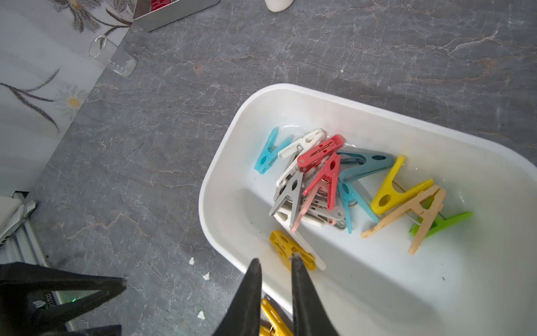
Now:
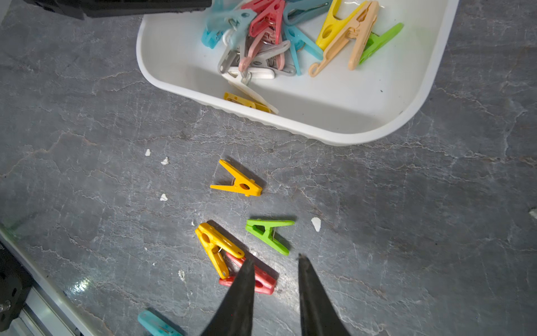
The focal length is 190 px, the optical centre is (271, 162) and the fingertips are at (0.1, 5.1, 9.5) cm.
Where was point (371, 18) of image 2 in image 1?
[437, 207]
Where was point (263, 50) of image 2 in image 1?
[315, 204]
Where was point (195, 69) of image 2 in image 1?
[245, 191]
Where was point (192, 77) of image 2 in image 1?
[242, 203]
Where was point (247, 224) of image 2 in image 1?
out of view
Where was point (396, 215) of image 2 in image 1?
out of view
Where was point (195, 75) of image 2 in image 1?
[244, 200]
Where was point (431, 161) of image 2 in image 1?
out of view
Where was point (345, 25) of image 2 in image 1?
[405, 202]
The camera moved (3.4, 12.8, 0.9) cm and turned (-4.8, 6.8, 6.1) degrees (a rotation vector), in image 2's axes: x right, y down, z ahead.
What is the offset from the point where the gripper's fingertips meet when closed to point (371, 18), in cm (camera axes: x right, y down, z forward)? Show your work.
In image 1: (437, 207)
Lens distortion: small, but non-square pixels can throw off triangulation
Depth by eye ≈ 17.0 cm
Right of the camera ≈ 8.9 cm
Down from the camera ≈ -12.1 cm
From the fingertips = (right, down, depth) − fingertips = (8.9, -12.1, 17.0) − (0.1, 5.1, 9.5) = (8.8, -17.2, 7.5) cm
Between the fingers? no
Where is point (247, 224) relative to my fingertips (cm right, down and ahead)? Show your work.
In image 1: out of view, so can't triangulate
Depth by eye ≈ 19.2 cm
Right of the camera ≈ -2.5 cm
Down from the camera ≈ 5.8 cm
From the fingertips = (right, down, depth) − fingertips = (-2.5, 5.8, 19.2) − (0.1, 5.1, 9.5) = (-2.6, 0.7, 9.7) cm
Between the fingers? no
